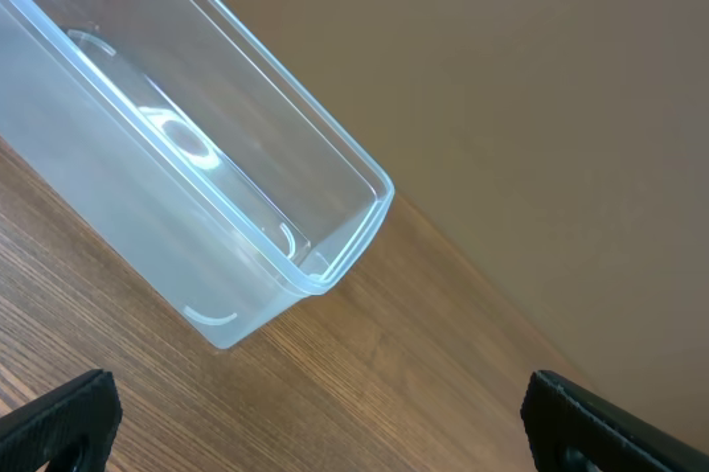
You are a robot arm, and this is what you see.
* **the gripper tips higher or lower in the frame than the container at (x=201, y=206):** lower
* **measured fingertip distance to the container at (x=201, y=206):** 14.2 centimeters
